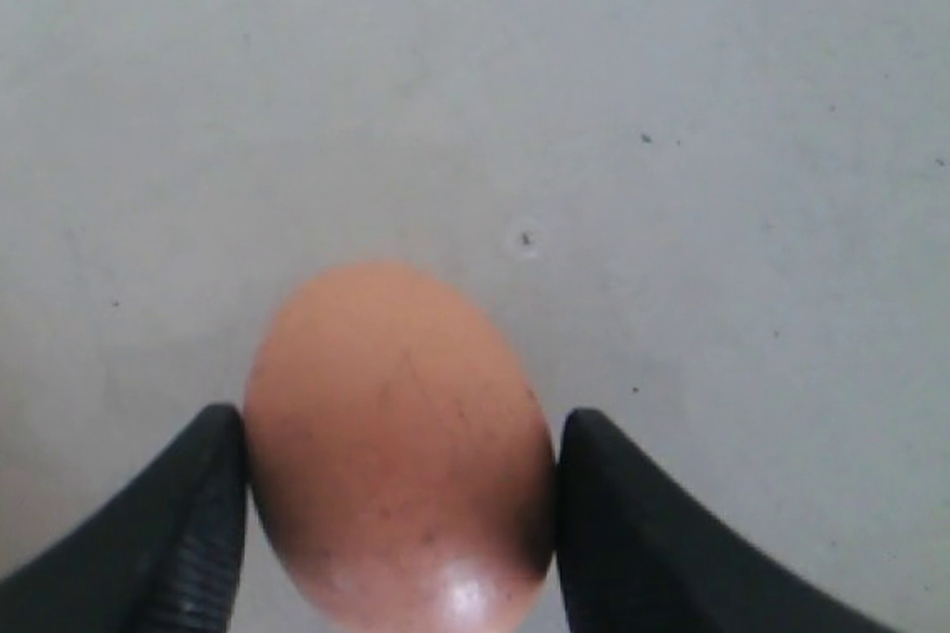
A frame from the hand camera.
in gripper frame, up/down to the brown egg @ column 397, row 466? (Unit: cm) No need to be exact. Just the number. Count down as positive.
-1
